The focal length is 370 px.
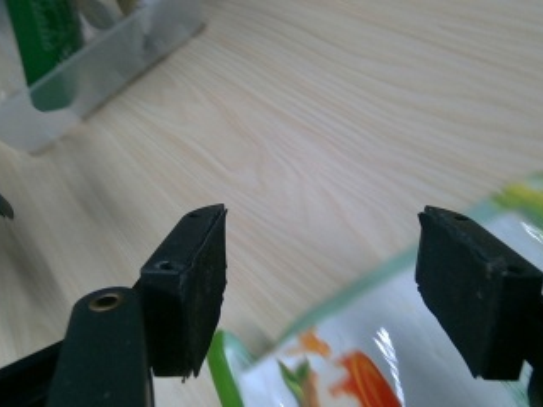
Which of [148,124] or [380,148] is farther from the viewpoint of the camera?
[148,124]

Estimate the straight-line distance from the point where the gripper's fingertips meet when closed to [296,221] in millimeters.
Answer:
112

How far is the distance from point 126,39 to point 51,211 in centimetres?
15.7

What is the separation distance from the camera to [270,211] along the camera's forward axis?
234 millimetres

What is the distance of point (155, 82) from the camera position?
347 mm

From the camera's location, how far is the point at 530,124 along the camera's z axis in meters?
0.21

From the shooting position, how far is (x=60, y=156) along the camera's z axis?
0.33m

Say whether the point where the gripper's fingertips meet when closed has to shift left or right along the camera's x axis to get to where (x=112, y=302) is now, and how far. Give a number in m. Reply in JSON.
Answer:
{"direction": "left", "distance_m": 0.042}

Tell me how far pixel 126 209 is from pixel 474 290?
0.25m

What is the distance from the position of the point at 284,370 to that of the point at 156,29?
0.31 m

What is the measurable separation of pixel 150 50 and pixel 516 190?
1.046ft

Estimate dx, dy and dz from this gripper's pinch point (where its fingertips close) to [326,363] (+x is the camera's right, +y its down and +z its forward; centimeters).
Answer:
(0.7, 5.4, 2.6)

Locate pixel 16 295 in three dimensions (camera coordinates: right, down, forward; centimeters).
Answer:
(-17.7, 6.4, 26.1)

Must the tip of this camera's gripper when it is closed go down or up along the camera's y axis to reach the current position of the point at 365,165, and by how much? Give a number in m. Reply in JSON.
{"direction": "up", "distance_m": 0.030}

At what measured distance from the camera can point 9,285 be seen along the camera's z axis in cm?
26.8

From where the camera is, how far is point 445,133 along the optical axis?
223 mm

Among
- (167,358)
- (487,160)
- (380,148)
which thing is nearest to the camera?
(167,358)

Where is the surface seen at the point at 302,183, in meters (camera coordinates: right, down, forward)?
(0.020, -0.013, 0.237)

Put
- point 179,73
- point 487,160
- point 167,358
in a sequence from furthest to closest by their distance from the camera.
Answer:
point 179,73 → point 487,160 → point 167,358

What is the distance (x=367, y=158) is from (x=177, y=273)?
0.615 ft

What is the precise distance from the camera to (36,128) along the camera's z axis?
12.55 inches

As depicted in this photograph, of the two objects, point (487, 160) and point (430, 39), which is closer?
point (487, 160)

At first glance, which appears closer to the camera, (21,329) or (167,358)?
(167,358)

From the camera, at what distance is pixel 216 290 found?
0.09 meters

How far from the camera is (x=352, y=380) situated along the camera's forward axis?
0.13 m

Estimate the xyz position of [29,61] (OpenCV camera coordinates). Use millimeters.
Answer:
(-181, -107, 283)

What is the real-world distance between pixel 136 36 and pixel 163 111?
72 mm
